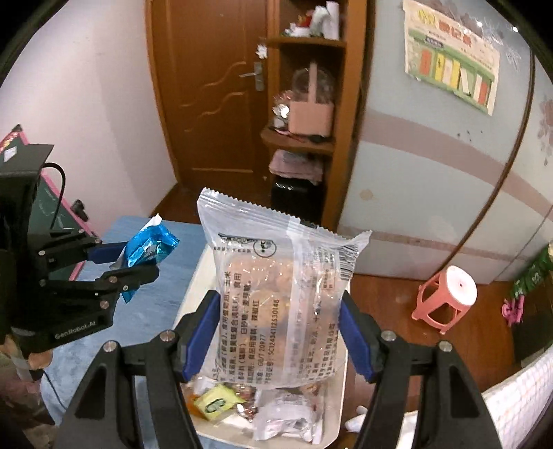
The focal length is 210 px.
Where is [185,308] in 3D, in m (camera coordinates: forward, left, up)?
(0.283, 0.137, -0.106)

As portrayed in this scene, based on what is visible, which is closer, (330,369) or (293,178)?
(330,369)

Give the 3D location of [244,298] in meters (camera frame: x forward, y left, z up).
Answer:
(0.096, 0.015, -0.028)

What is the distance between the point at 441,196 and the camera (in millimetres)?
679

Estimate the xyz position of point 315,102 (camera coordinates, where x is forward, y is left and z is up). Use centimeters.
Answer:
(67.3, -14.3, 51.2)

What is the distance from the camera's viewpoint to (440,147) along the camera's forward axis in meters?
0.54

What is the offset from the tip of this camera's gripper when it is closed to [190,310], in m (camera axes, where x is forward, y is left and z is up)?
(0.167, 0.136, -0.077)

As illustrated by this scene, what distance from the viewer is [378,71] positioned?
42.0 cm

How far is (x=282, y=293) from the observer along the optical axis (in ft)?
0.31

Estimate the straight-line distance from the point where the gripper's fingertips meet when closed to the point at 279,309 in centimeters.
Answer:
3.6

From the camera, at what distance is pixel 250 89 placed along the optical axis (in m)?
1.05

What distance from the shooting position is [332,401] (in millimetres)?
217

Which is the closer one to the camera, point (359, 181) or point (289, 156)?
point (359, 181)

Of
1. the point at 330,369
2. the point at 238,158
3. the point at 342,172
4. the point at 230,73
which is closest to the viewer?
the point at 330,369

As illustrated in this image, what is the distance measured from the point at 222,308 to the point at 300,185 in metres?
1.03

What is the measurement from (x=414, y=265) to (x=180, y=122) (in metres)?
1.83

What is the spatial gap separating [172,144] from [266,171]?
31.57 inches

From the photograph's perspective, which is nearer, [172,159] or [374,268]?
[374,268]

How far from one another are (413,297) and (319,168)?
94.3 cm

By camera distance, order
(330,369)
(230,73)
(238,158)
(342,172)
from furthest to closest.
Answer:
(238,158) → (230,73) → (342,172) → (330,369)

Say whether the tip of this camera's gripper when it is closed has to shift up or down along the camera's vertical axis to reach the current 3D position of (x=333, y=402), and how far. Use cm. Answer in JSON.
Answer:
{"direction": "down", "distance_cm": 18.1}

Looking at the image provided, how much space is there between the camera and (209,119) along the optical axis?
124.4cm

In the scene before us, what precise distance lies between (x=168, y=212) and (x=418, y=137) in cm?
169.6

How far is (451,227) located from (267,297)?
3.586 ft

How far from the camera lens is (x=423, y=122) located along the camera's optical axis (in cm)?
49.6

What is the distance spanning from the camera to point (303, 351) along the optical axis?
9.5cm

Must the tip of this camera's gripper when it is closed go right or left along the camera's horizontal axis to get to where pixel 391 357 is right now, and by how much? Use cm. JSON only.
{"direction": "right", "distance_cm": 3.9}
